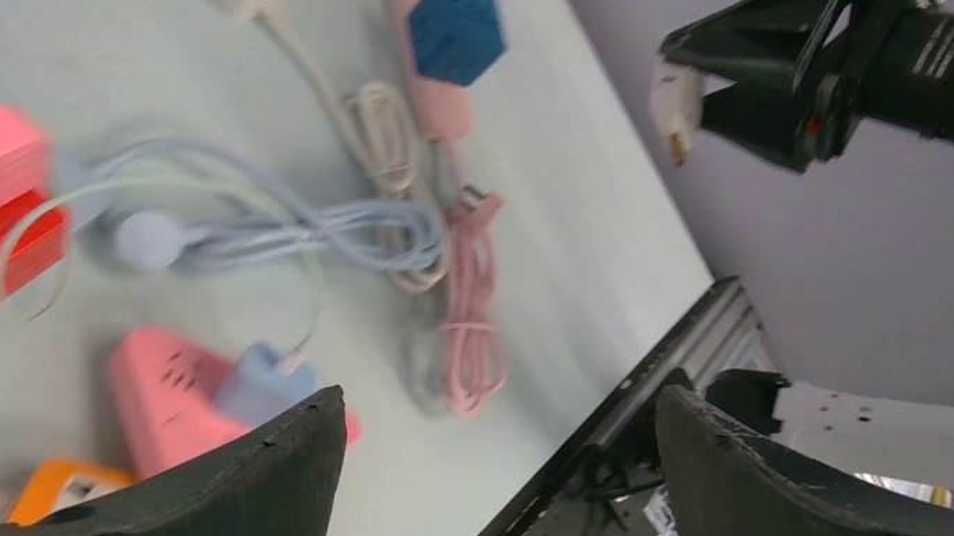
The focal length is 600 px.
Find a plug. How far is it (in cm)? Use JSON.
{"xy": [674, 104], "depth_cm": 34.8}
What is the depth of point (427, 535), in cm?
45.3
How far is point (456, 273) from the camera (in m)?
0.49
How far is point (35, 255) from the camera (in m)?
0.29
